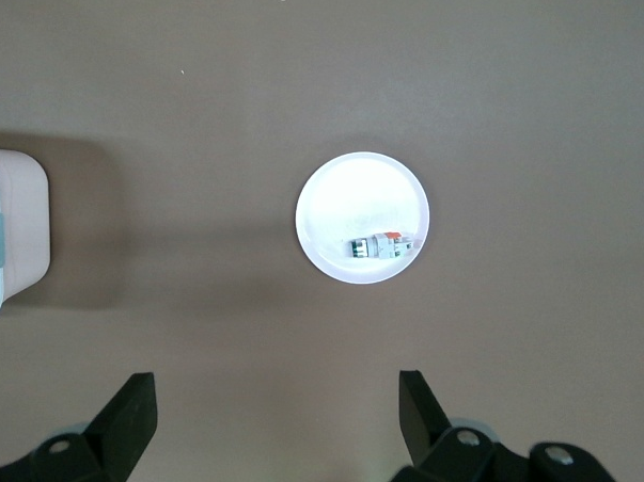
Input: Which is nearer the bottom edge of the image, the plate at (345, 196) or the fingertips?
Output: The fingertips.
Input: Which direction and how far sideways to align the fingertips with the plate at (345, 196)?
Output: Right: 7.2 cm.
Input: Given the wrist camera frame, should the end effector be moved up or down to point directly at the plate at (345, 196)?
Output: Up.
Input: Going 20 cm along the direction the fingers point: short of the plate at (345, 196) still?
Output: Yes.
